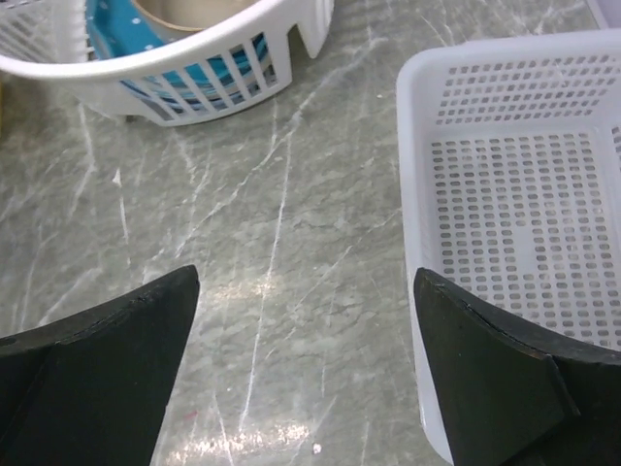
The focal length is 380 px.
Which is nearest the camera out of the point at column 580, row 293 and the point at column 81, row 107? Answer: point at column 580, row 293
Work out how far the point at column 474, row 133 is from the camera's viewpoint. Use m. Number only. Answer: 0.422
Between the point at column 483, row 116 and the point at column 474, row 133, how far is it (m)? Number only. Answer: 0.024
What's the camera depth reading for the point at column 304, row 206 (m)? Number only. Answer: 0.435
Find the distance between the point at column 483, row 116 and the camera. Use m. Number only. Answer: 0.404
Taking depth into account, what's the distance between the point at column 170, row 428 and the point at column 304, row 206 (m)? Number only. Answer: 0.278
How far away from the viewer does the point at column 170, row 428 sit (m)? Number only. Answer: 0.401
